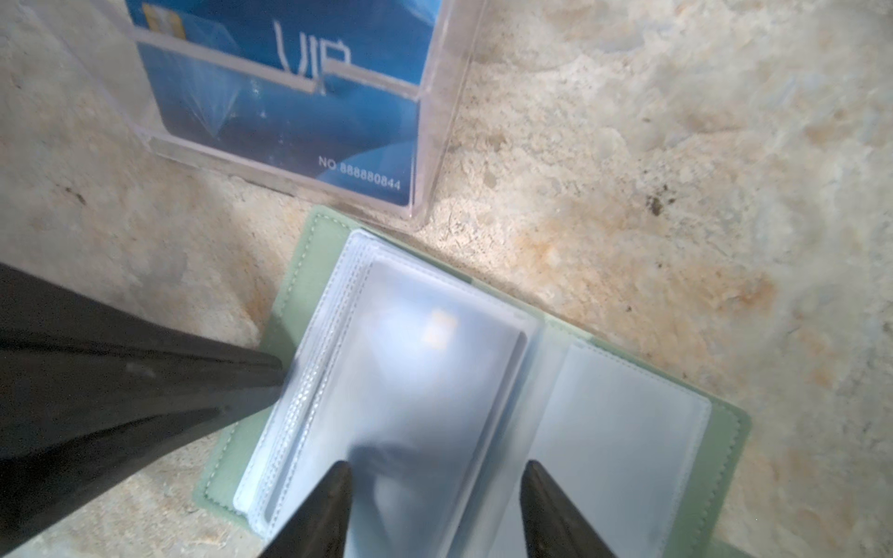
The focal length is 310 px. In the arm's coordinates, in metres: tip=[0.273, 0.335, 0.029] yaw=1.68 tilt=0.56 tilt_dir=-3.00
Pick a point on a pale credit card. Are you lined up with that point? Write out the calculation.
Pale credit card: at (426, 386)
Going straight down, the gripper lands at: (427, 476)
Offset right in the image ≈ 0.000 m
Offset up in the image ≈ 0.025 m
Image right, in the arm's axes = (cos(yaw), sin(yaw)) = (cos(1.68), sin(1.68)) = (-0.109, 0.994)
Image up, in the arm's axes = (-sin(yaw), cos(yaw)) = (-0.994, -0.109)
Move = offset right · image right + offset up · image up = 0.000 · (-0.109, 0.994) + 0.025 · (-0.994, -0.109) = (-0.025, -0.003) m
Goal = tip + move = (0.273, 0.335) + (-0.025, -0.003) = (0.248, 0.332) m
Distance to move = √((-0.025)² + (-0.003)²) = 0.025 m
Lined up (within 0.02 m)? 0.025 ≥ 0.02, so no
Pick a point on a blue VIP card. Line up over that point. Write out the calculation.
Blue VIP card: at (290, 120)
Going straight down, the gripper lands at: (427, 476)
Offset right in the image ≈ -0.039 m
Offset up in the image ≈ 0.099 m
Image right, in the arm's axes = (cos(yaw), sin(yaw)) = (cos(1.68), sin(1.68)) = (-0.109, 0.994)
Image up, in the arm's axes = (-sin(yaw), cos(yaw)) = (-0.994, -0.109)
Move = offset right · image right + offset up · image up = -0.039 · (-0.109, 0.994) + 0.099 · (-0.994, -0.109) = (-0.094, -0.050) m
Goal = tip + move = (0.273, 0.335) + (-0.094, -0.050) = (0.179, 0.285) m
Distance to move = √((-0.094)² + (-0.050)²) = 0.106 m
Lined up before moving (within 0.02 m)? 0.106 ≥ 0.02, so no
